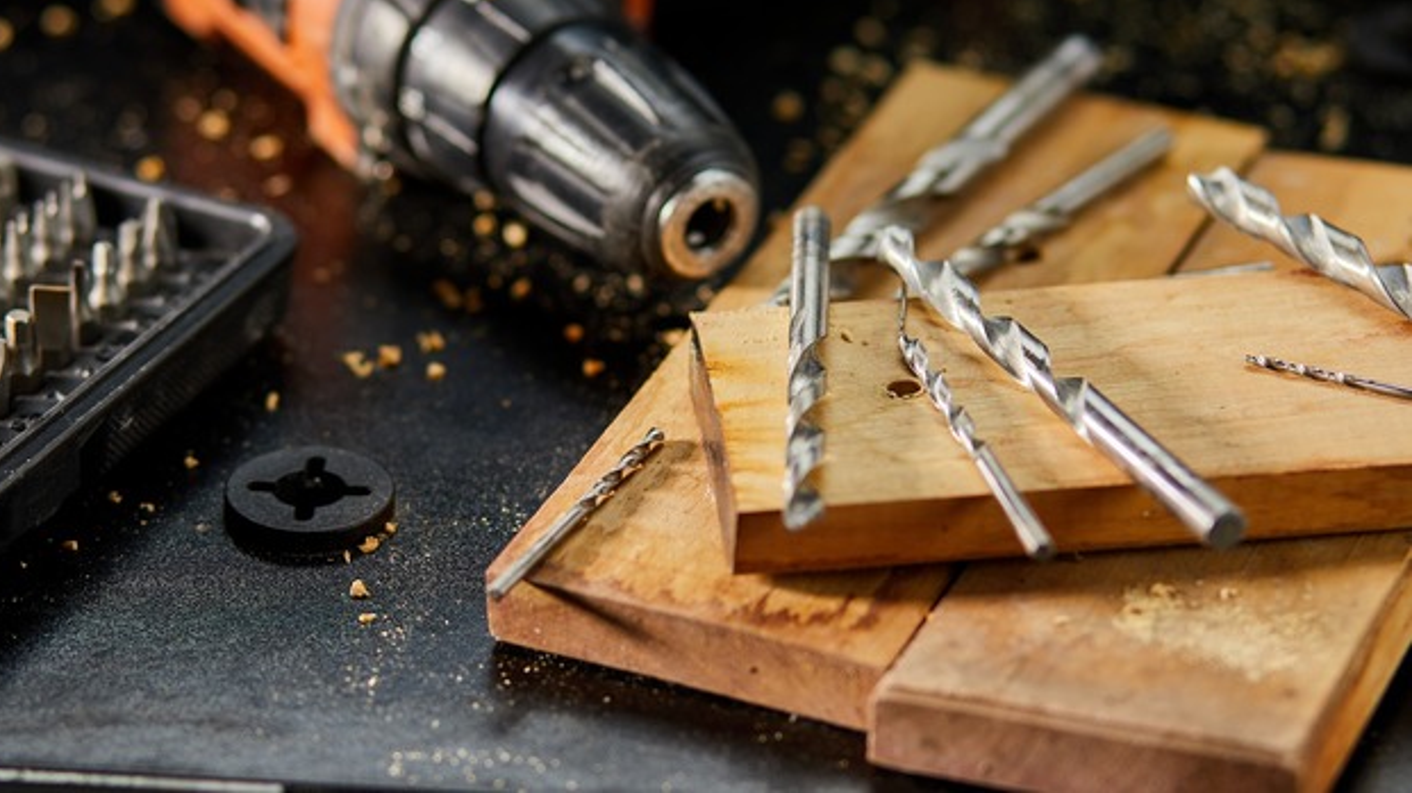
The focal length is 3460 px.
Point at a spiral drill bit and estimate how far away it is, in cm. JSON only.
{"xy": [1065, 396], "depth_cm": 61.7}
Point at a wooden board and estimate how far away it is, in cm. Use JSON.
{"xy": [667, 510], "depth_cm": 63.5}
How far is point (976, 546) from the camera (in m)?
0.609
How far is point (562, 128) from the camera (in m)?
0.708
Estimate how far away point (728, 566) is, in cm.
61.5
